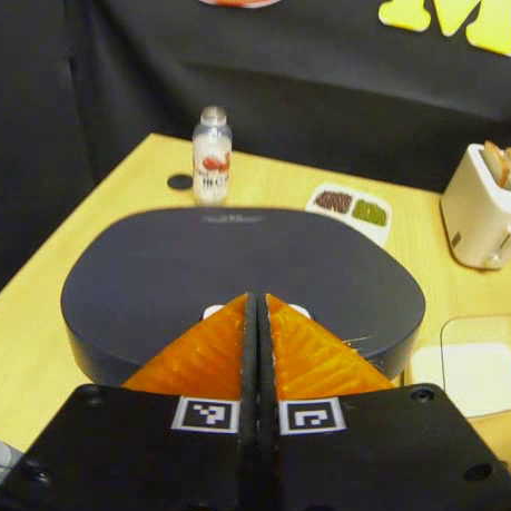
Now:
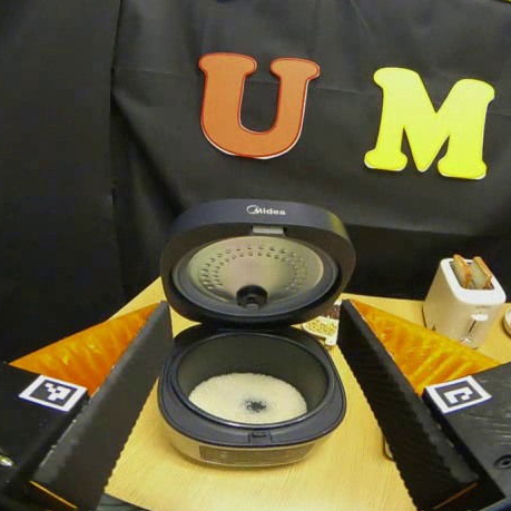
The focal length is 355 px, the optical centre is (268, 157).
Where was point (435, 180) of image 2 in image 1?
[462, 49]
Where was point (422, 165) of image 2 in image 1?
[448, 28]
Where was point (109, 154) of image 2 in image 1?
[67, 21]
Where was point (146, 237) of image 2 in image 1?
[112, 106]
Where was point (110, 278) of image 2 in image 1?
[76, 163]
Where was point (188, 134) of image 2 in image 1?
out of view
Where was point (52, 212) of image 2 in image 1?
[2, 98]
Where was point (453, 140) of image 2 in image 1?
[485, 7]
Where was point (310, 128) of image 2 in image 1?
out of view
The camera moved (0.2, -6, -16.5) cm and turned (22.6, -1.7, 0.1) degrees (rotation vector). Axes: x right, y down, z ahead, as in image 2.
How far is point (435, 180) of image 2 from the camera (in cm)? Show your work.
Match in image 1: (462, 49)
Lens distortion: too large to triangulate
Depth ~ 88.8 cm
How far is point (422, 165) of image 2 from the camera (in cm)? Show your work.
Match in image 1: (448, 28)
Lens distortion: too large to triangulate
Depth ~ 88.9 cm
